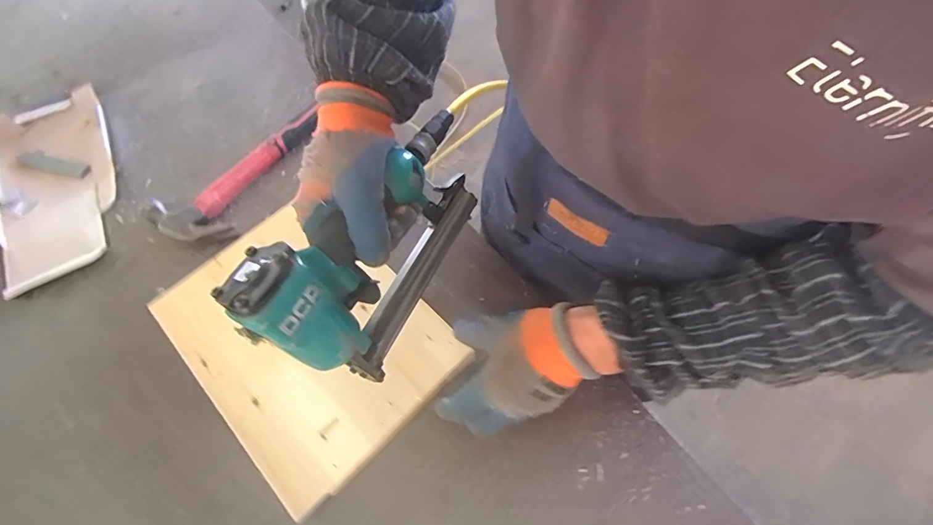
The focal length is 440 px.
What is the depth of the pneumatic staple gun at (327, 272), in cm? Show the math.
Edge pixels: (210, 295), (451, 121)
Physical size: about 26.5 cm
Apparent size = sqrt((451 - 210)^2 + (295 - 121)^2) = 297 px
Distance from the camera = focal length * physical size / apparent size = 440 * 26.5 / 297 = 39.3 cm
